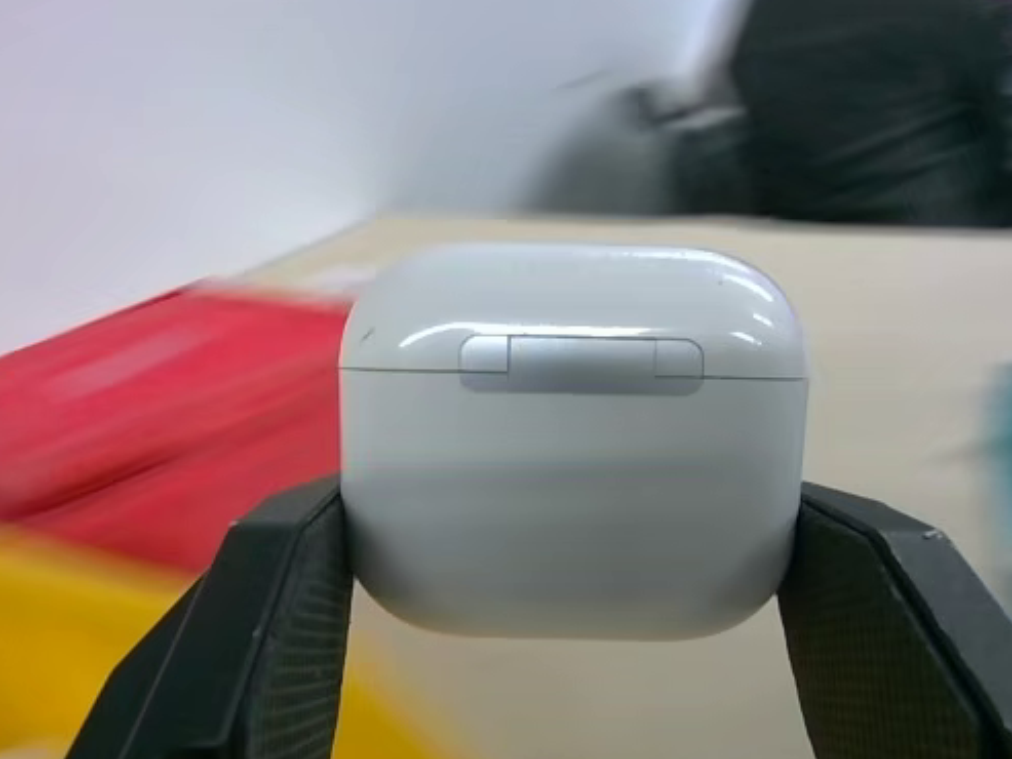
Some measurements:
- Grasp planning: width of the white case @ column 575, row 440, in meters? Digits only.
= 0.050
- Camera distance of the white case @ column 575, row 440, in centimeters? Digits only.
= 8.6
